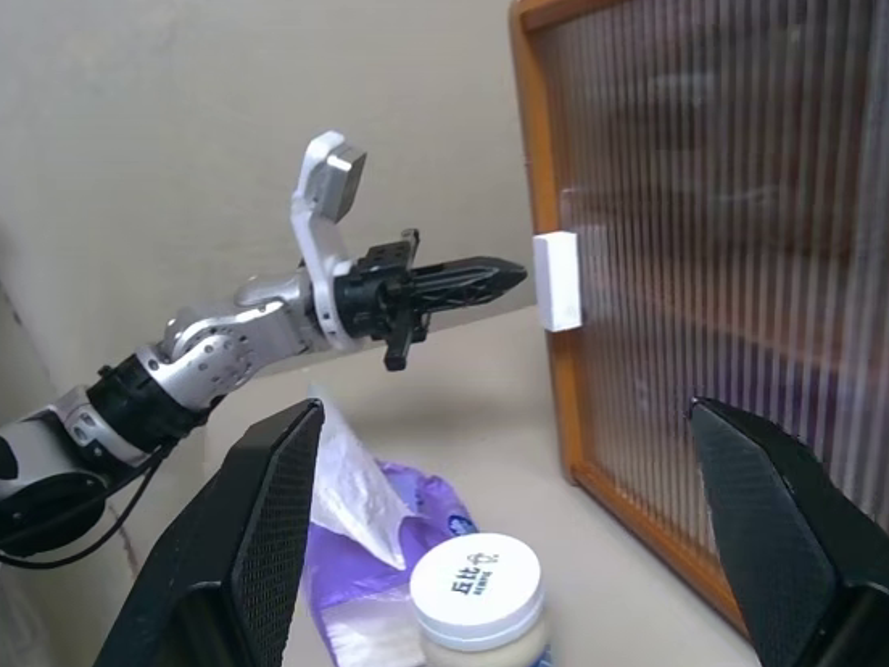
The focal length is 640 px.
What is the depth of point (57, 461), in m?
0.364
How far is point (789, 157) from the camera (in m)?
0.208
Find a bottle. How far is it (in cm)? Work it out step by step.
Pixel: (479, 593)
Endpoints: (421, 628), (544, 613)
Apparent size = sqrt((544 - 421)^2 + (628 - 613)^2) = 124 px
True size: about 5.1 cm
Distance from the camera = focal length * true size / apparent size = 640 * 5.1 / 124 = 26.3 cm
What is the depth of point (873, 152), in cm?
18.1
